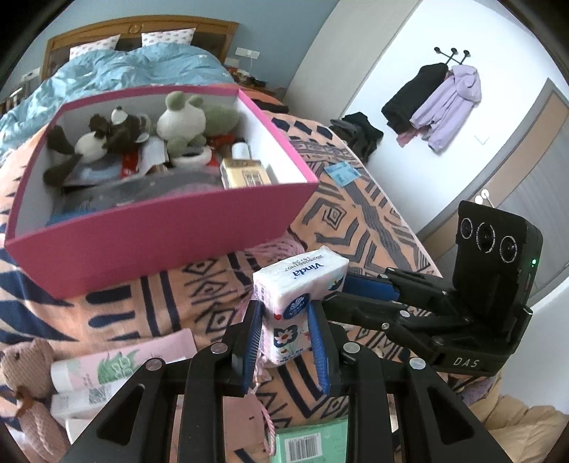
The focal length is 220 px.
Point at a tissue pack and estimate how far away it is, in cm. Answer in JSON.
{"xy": [289, 283], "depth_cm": 10.7}
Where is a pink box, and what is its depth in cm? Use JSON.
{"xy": [105, 248], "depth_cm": 12.5}
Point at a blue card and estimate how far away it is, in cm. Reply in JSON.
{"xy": [342, 172], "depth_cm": 47.4}
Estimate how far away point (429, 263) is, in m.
0.450
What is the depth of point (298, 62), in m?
1.704
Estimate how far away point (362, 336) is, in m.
0.265
